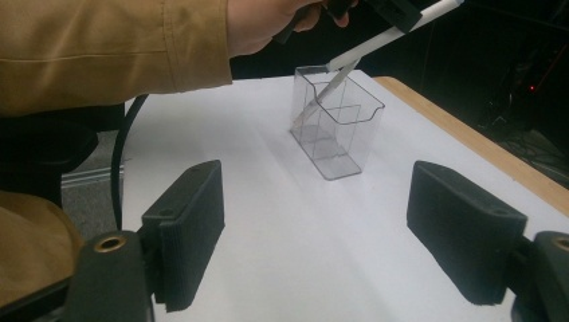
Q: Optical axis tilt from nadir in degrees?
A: 51
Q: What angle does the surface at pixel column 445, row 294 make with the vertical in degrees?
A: 90
